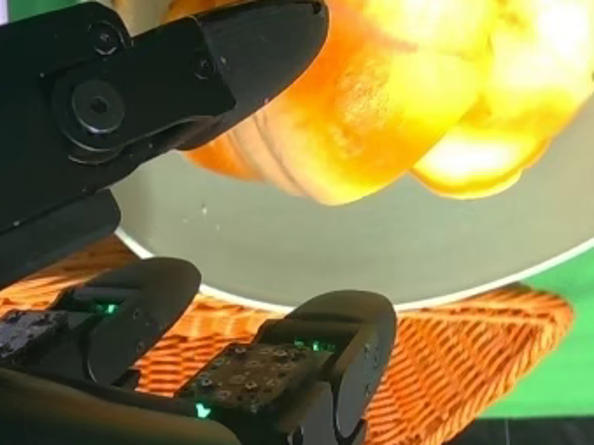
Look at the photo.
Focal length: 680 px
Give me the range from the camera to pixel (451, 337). 40.4 cm
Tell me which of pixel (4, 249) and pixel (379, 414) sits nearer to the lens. pixel (4, 249)
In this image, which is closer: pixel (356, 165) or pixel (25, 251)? pixel (25, 251)
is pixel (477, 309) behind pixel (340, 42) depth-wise yes
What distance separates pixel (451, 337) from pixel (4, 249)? 35.8 cm
